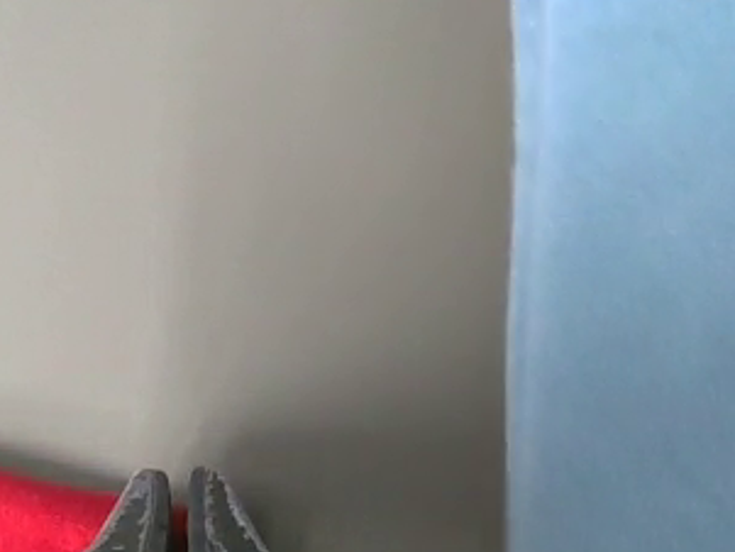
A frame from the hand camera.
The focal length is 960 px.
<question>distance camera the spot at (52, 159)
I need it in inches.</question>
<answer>Maybe 6.5 inches.</answer>
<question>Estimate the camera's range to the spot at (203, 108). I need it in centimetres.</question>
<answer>Depth: 15.4 centimetres.</answer>
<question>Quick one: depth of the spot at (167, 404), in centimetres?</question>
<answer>That's 15.4 centimetres.</answer>
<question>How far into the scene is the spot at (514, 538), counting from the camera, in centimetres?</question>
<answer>That's 13.3 centimetres.</answer>
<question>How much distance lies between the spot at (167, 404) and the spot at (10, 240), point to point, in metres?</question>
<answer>About 0.044 metres, straight-line.</answer>
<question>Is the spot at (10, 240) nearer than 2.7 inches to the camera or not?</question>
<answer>No</answer>
